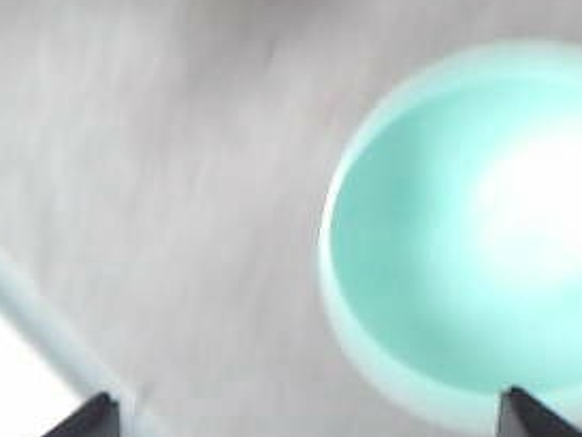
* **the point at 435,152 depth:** 13.0in
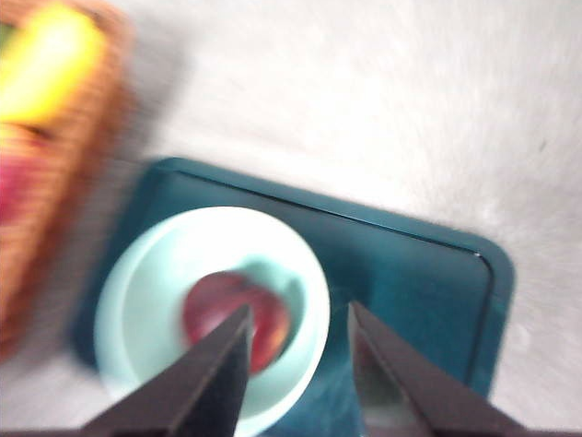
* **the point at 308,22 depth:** 13.3in
